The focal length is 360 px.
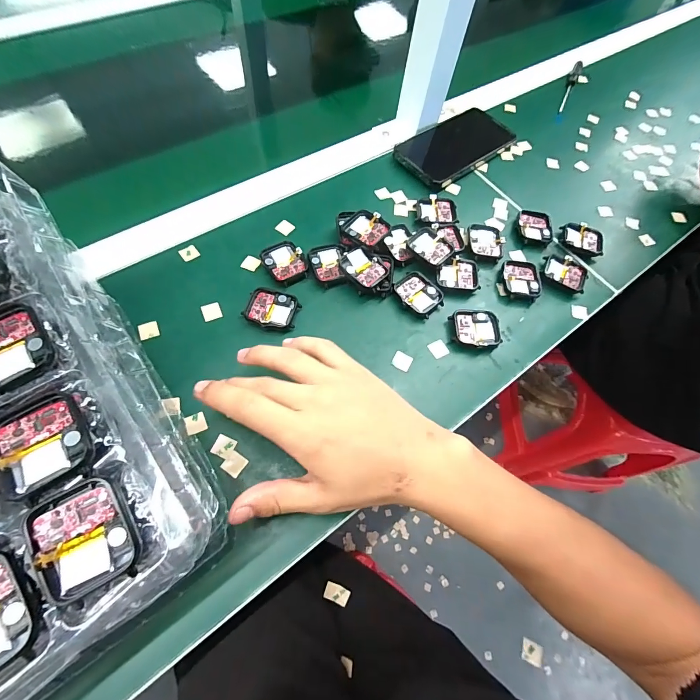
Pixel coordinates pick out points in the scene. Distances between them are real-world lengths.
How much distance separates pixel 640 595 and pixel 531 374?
40.08 inches

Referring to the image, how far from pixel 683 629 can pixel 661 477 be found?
1099 millimetres

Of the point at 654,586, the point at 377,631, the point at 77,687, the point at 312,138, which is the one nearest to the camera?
the point at 77,687

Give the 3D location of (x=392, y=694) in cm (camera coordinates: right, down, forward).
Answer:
(3.8, 31.1, 32.3)

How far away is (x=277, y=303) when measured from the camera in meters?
0.330

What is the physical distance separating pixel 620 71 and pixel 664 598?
0.720m

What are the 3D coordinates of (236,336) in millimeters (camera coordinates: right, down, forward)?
(-101, -12, 321)

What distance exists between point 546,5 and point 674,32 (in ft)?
3.902

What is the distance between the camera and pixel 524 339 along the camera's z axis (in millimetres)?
346

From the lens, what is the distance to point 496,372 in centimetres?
32.6

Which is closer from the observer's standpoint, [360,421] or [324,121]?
[360,421]

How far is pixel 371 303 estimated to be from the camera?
0.345m

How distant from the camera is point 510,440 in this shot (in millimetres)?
946

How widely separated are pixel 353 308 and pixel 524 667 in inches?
40.12

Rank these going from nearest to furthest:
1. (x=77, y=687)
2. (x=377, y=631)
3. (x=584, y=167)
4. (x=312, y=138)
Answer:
(x=77, y=687)
(x=377, y=631)
(x=584, y=167)
(x=312, y=138)

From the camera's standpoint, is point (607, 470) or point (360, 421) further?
point (607, 470)

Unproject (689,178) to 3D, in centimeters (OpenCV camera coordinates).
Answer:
(44.9, -22.6, 47.2)

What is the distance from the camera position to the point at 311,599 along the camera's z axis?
0.335m

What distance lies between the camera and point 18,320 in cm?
19.3

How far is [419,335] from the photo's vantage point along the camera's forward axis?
33.8cm

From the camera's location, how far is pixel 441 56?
38.2cm

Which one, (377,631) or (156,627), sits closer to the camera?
(156,627)

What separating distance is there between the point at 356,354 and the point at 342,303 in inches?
2.12
